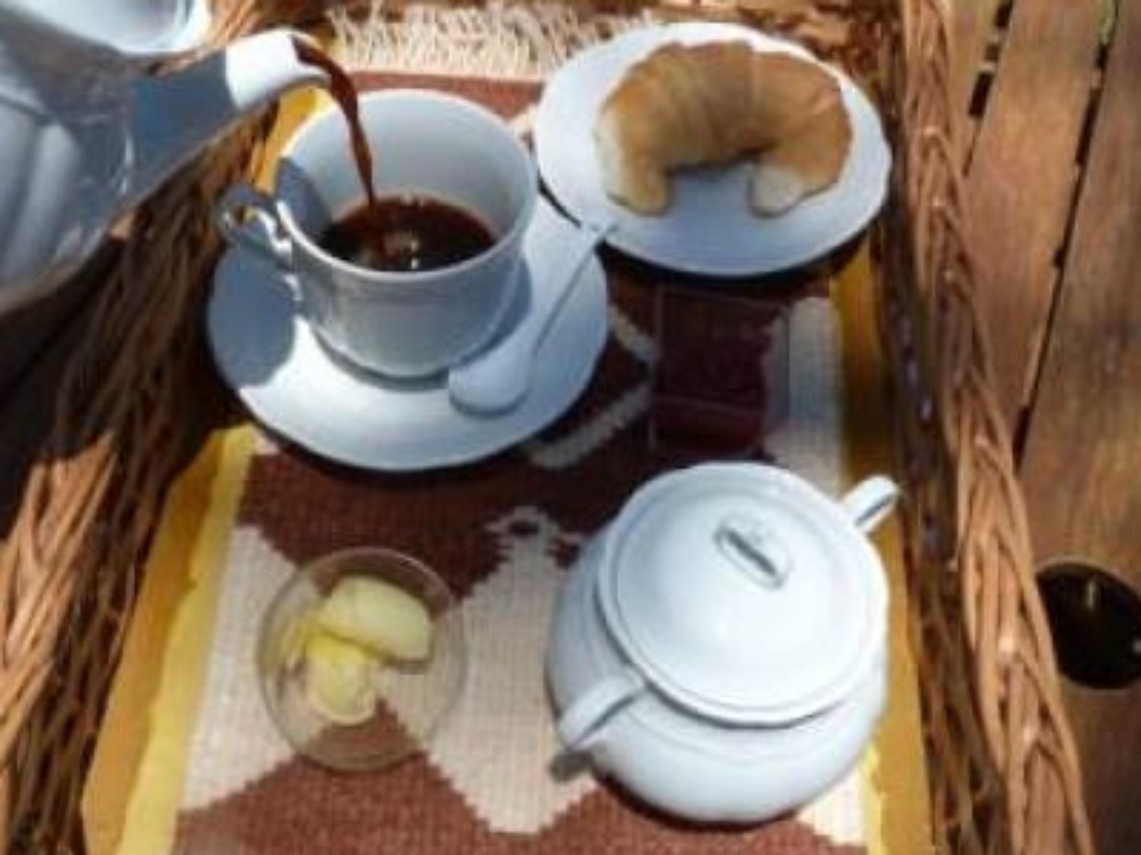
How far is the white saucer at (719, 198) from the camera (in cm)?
89.8
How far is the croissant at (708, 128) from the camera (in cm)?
89.8
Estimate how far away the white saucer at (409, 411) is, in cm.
80.6
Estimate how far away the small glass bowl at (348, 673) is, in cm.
73.5
